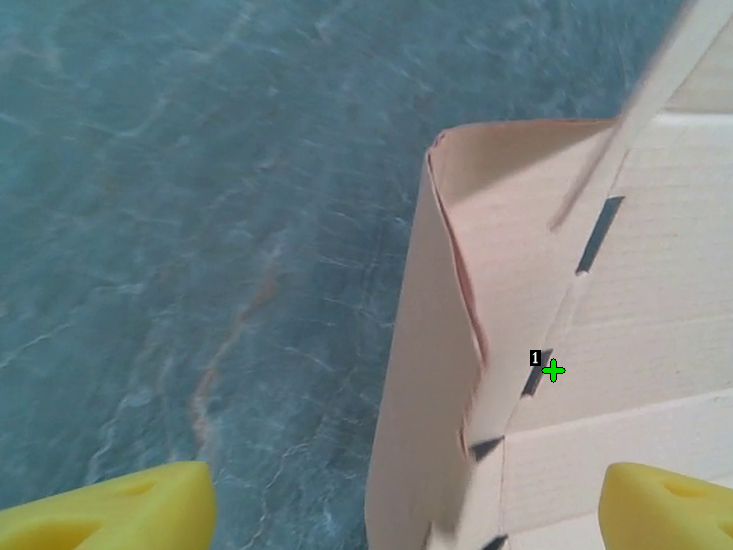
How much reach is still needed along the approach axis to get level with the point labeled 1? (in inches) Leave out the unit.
1.9
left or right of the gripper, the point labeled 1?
right
